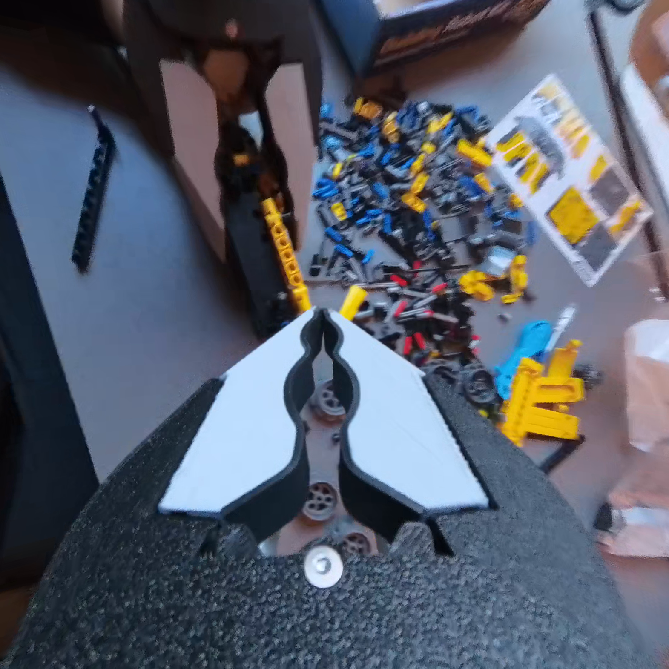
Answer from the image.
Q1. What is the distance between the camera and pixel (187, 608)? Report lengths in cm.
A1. The depth is 4.5 centimetres.

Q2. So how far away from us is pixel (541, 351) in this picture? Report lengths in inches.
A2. Maybe 13.5 inches.

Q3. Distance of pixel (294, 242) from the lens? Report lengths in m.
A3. Roughly 0.236 metres.

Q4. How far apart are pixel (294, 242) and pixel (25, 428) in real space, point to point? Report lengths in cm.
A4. My estimate is 29.3 centimetres.

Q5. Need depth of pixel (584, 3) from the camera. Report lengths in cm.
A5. Estimated at 40.0 centimetres.

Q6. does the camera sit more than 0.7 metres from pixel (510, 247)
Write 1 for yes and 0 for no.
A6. 0

